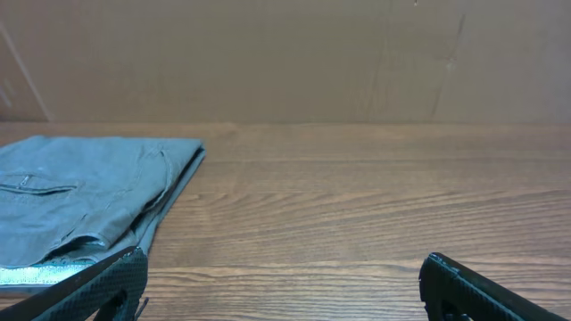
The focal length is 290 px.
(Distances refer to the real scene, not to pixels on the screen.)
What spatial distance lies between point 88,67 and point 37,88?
11.7 cm

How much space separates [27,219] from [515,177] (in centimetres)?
65.6

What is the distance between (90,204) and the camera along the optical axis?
317 mm

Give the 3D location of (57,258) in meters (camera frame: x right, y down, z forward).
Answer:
(-0.210, 0.089, 0.264)

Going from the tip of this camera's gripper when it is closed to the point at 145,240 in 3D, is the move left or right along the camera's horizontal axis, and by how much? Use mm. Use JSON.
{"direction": "left", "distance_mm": 148}

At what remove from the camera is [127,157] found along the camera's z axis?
39.7 cm

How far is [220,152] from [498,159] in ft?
1.593

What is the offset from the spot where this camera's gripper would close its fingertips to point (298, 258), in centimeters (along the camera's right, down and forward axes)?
(1.4, 7.0, 21.4)

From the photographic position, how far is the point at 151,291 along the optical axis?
270mm

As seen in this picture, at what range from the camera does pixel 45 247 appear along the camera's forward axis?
27.4 centimetres

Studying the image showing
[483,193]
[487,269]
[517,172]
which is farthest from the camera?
[517,172]

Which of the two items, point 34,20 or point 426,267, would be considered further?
point 34,20

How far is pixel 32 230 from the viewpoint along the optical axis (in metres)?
0.297

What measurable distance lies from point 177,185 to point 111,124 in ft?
1.004

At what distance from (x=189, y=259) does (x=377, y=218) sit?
22.7 centimetres

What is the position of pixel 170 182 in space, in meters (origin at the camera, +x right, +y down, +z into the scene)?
(-0.142, 0.026, 0.355)

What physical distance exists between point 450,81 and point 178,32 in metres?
0.540

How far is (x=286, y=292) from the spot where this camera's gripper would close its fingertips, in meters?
0.199

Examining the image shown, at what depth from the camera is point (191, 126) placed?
59.2 centimetres

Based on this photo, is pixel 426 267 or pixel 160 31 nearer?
pixel 426 267

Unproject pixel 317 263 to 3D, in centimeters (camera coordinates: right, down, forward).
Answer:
(3.2, 10.7, 30.3)

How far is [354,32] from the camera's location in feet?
1.742

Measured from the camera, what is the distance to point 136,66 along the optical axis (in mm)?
540

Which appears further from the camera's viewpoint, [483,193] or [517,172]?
[517,172]

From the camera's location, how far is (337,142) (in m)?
0.548

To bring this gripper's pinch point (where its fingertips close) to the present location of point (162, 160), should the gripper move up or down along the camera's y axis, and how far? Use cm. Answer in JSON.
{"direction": "up", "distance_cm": 3.5}

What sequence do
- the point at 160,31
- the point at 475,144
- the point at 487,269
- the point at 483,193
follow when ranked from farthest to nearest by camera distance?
1. the point at 475,144
2. the point at 160,31
3. the point at 483,193
4. the point at 487,269
